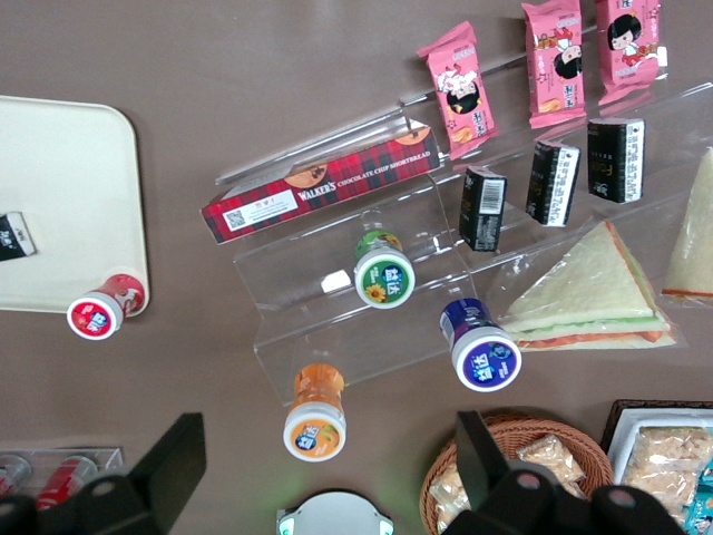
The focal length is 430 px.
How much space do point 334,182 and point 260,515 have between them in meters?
0.598

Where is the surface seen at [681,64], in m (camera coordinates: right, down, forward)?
(0.373, -0.238, 0.496)

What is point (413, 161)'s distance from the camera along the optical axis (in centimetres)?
41.5

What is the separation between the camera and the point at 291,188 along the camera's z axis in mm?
419

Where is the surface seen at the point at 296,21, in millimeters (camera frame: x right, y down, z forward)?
(-71, -270, 467)

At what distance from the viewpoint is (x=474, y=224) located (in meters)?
0.409

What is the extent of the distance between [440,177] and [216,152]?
0.267 meters

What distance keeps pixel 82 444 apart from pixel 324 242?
1.699 feet

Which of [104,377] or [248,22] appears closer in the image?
[248,22]

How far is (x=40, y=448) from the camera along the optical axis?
0.652 m

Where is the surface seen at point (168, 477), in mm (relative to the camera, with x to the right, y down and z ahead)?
(-51, 55, 112)

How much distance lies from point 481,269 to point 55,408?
642mm

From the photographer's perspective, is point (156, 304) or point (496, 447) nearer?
point (496, 447)

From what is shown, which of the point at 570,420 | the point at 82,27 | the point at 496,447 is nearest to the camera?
the point at 496,447

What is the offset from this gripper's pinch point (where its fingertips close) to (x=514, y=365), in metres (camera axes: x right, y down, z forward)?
(0.137, 0.027, 0.201)

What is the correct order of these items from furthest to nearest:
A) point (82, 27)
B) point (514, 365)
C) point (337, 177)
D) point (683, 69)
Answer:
1. point (683, 69)
2. point (82, 27)
3. point (337, 177)
4. point (514, 365)

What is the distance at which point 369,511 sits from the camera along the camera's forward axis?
678 millimetres

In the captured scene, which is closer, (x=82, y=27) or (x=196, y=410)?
(x=82, y=27)

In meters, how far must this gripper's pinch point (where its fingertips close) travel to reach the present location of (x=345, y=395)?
0.503

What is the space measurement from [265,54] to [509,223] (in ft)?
1.078

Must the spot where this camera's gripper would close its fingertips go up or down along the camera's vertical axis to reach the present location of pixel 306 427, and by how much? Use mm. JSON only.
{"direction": "down", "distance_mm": 85}

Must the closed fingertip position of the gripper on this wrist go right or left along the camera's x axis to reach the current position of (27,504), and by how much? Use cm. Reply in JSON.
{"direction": "left", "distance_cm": 6.2}

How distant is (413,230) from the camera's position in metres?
0.477

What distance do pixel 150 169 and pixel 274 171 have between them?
0.155 m

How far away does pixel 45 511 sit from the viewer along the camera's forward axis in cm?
9.7

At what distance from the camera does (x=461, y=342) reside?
0.357 metres

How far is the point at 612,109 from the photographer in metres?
0.456
